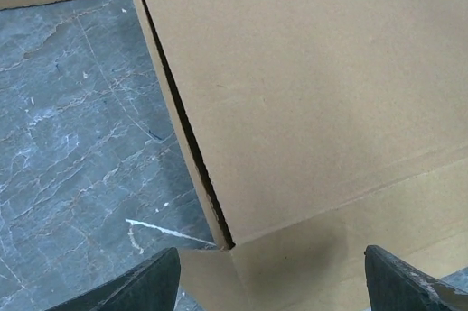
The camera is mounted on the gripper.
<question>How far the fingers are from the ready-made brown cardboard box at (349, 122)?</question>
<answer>Roughly 76 mm.</answer>
